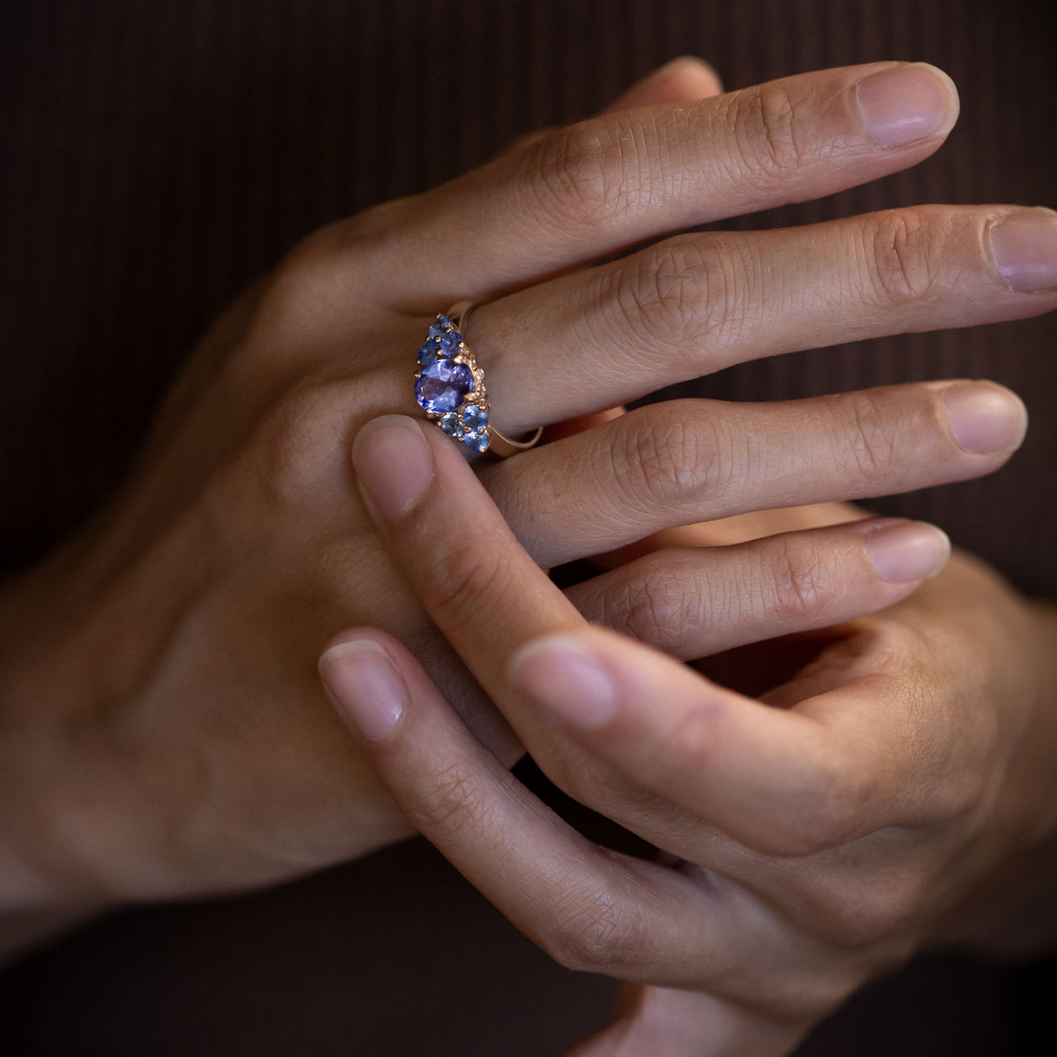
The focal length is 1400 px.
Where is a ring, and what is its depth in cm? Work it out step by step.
Location: (459, 388)
Endpoints: (430, 324), (494, 454)
Apparent size = √((494 - 430)² + (454 - 324)²) = 145 px
Real size ≈ 1.8 cm
Distance from the camera = focal length × real size / apparent size = 1400 × 1.8 / 145 = 17.4 cm
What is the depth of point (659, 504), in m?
0.175
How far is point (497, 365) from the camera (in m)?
0.178
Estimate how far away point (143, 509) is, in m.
0.212
